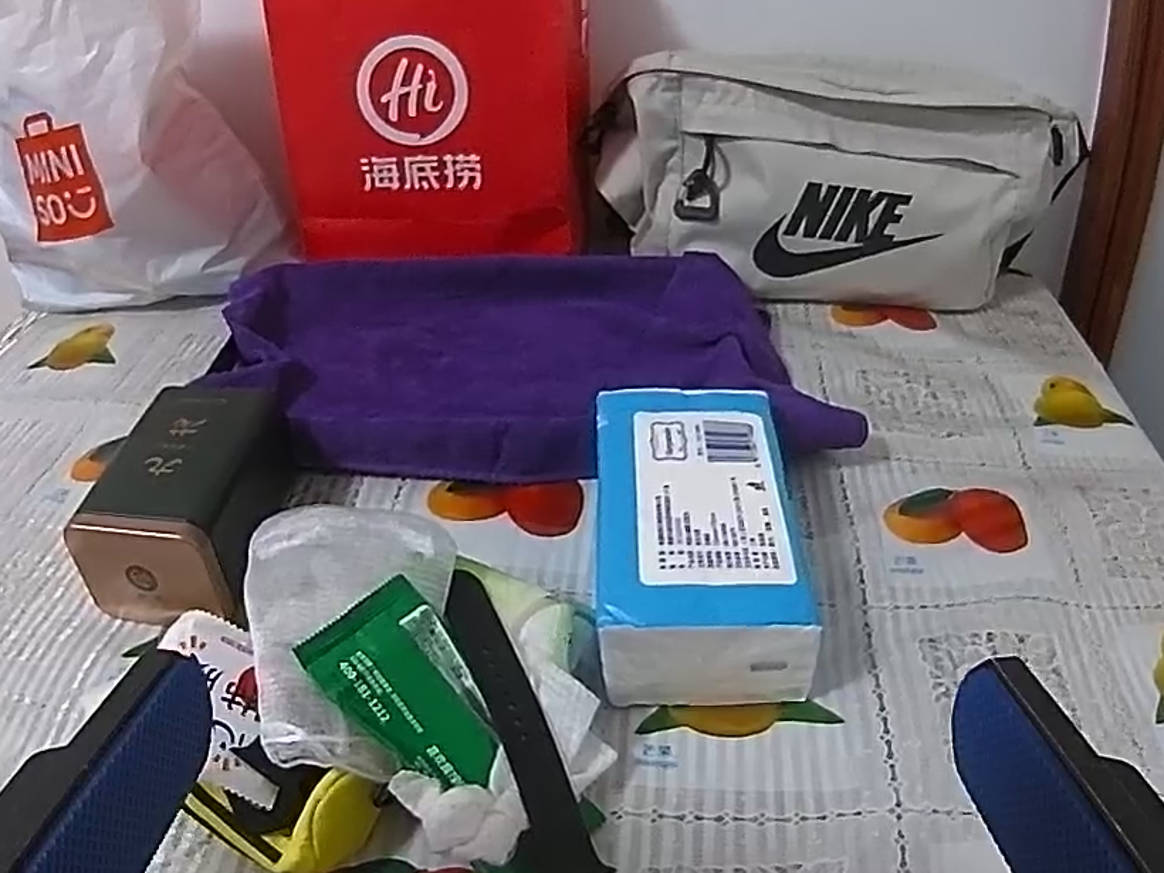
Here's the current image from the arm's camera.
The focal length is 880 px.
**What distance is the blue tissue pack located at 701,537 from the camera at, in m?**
about 0.363 m

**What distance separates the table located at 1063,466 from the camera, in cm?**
about 48.6 cm

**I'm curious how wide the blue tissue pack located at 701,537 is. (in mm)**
about 89 mm

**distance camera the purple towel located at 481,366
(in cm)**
about 57.8 cm

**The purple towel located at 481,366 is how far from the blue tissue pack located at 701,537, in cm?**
about 25.8 cm

